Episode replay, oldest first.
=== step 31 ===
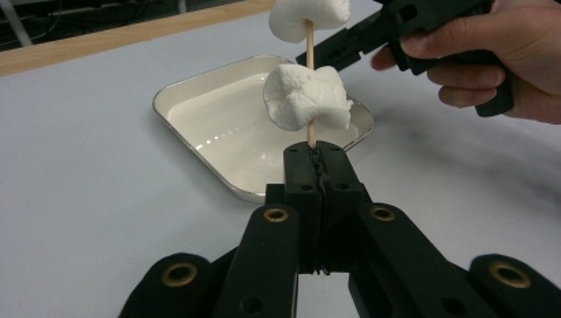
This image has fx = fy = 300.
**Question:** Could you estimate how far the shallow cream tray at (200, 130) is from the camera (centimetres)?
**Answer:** 25.3

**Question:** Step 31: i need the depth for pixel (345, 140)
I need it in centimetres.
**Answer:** 26.1

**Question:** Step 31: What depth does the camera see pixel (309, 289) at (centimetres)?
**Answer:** 17.1

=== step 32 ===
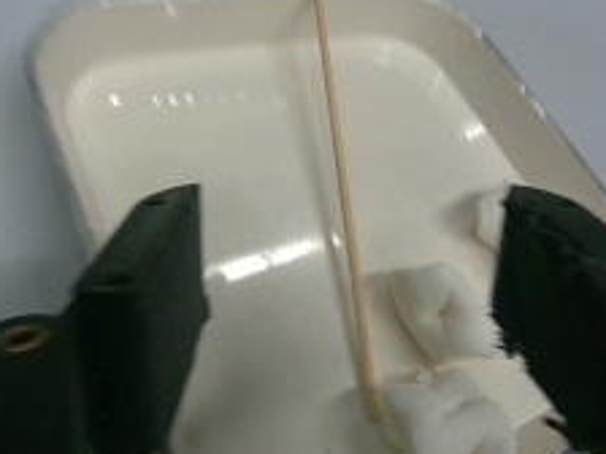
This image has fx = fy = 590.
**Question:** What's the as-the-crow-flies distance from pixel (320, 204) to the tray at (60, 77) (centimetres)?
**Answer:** 7.6

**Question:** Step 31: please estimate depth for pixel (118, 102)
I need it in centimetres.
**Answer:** 27.1

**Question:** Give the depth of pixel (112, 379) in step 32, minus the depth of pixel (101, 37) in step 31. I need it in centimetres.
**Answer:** -31.7

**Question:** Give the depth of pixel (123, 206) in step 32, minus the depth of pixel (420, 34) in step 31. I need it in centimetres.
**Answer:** -3.2

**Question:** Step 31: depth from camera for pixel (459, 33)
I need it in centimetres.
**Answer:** 16.9

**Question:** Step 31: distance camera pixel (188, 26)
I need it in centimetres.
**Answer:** 43.6

